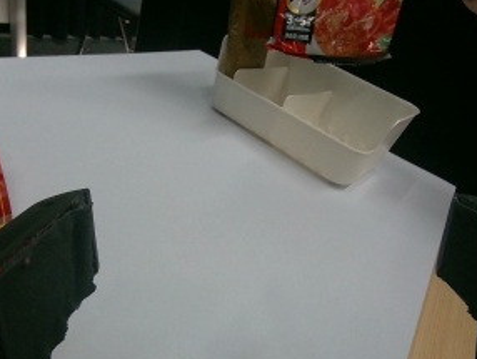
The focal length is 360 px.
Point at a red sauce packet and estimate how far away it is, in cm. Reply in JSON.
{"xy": [336, 27], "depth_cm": 37.5}
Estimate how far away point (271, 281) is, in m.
0.26
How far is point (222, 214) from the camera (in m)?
0.31
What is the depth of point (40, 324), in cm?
6.8
